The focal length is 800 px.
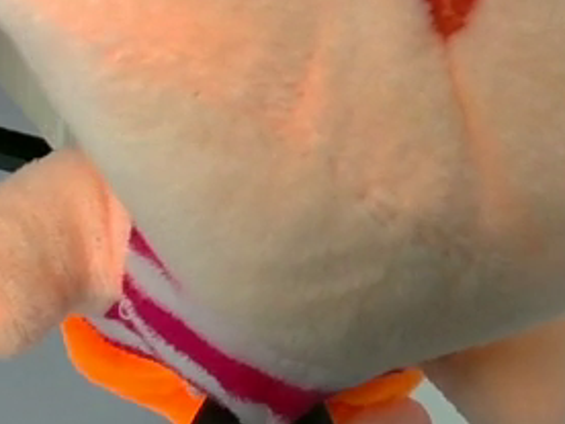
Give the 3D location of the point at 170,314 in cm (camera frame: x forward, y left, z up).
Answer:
(9.9, 1.4, -1.3)

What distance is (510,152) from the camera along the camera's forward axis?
78 mm

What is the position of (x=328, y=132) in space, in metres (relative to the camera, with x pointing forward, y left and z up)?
(0.078, -0.004, 0.008)

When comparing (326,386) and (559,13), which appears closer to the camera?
(559,13)

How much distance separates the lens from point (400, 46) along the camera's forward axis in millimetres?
76

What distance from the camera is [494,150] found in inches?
3.07

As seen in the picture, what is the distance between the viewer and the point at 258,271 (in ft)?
0.278

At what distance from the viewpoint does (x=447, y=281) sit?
84mm

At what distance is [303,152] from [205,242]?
15 millimetres

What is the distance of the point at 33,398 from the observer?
27.04 inches

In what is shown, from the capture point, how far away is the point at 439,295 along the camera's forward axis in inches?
3.36

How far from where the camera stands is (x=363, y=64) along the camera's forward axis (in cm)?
7.7

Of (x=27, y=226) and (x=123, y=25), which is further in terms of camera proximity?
(x=27, y=226)

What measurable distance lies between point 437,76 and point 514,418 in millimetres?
67

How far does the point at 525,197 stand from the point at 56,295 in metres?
0.059

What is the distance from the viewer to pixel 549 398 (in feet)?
0.399

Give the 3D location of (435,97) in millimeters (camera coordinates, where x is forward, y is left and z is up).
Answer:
(77, -14, 11)

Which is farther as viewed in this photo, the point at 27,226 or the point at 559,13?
the point at 27,226

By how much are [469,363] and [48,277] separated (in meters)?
0.062

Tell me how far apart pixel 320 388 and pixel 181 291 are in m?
0.022
